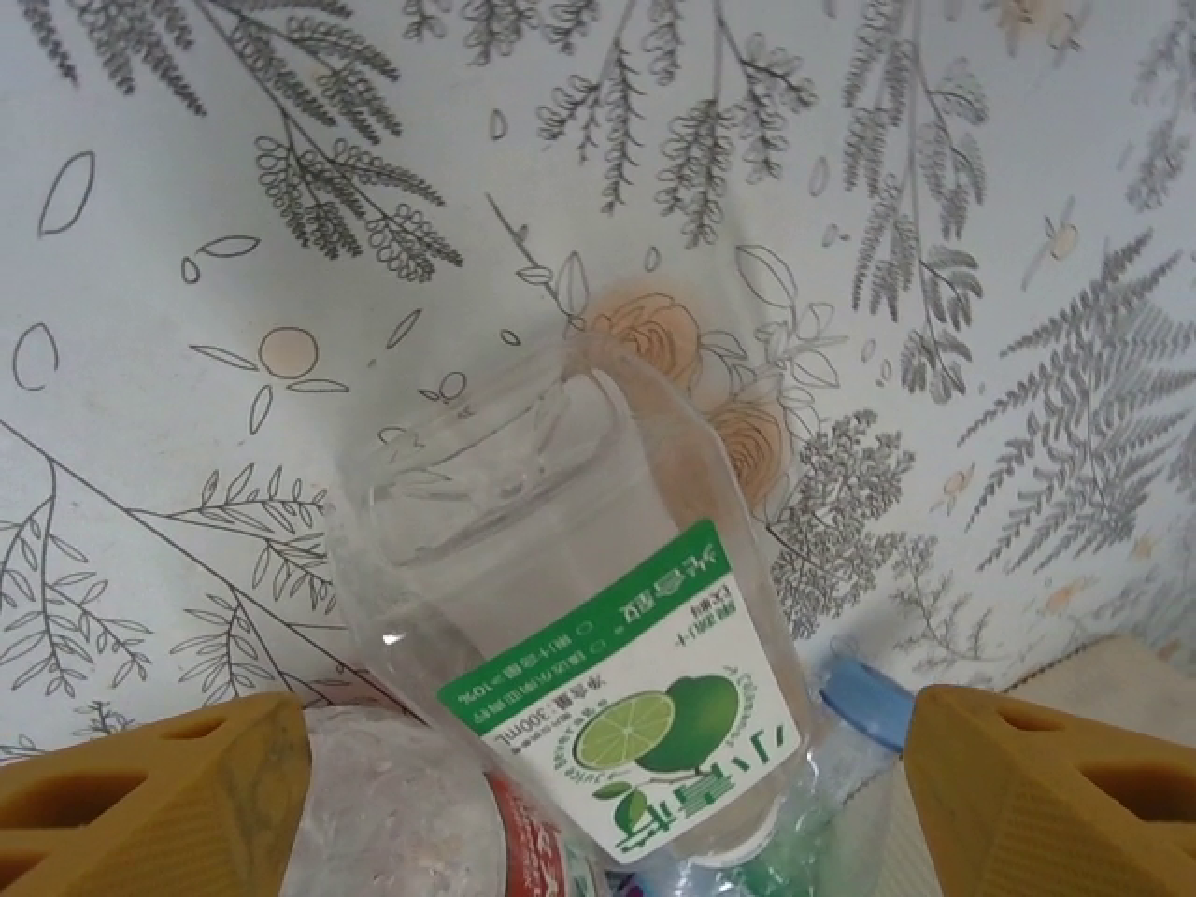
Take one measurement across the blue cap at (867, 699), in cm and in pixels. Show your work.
Actual span ≈ 1.9 cm
Opposite edges: (850, 726), (884, 675)
Span in the image = √((884 - 850)² + (726 - 675)²) = 61 px
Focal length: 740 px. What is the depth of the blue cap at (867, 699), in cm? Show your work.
Distance = focal length × actual span / span in the image = 740 × 1.9 / 61 = 23.0 cm
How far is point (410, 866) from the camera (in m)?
0.121
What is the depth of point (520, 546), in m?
0.111
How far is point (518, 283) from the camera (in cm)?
12.8
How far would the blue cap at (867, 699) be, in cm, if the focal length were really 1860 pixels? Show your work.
Distance = focal length × actual span / span in the image = 1860 × 1.9 / 61 = 57.9 cm
